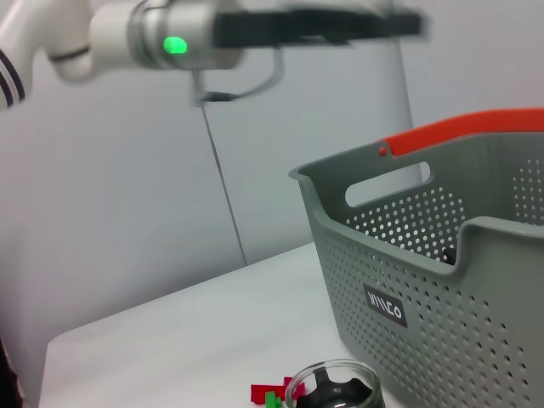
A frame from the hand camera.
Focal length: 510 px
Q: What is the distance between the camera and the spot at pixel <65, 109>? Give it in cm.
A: The spot at pixel <65, 109> sits about 76.9 centimeters away.
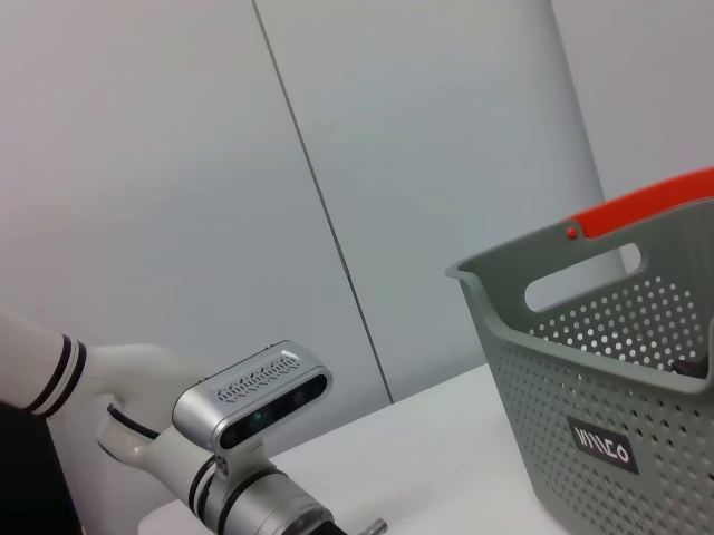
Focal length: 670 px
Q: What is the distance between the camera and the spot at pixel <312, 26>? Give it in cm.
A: The spot at pixel <312, 26> sits about 80.8 centimeters away.
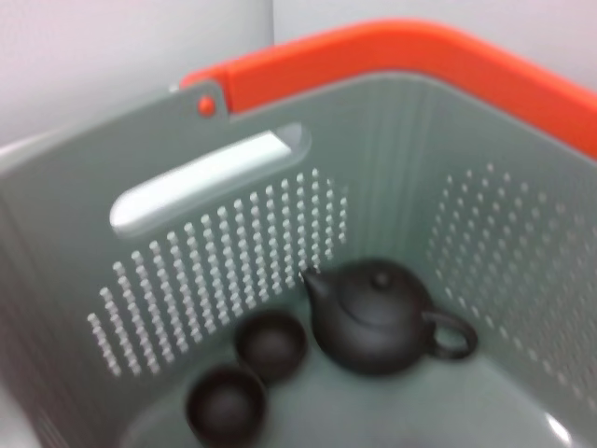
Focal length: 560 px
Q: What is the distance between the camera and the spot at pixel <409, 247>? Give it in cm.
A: The spot at pixel <409, 247> sits about 38.7 centimeters away.
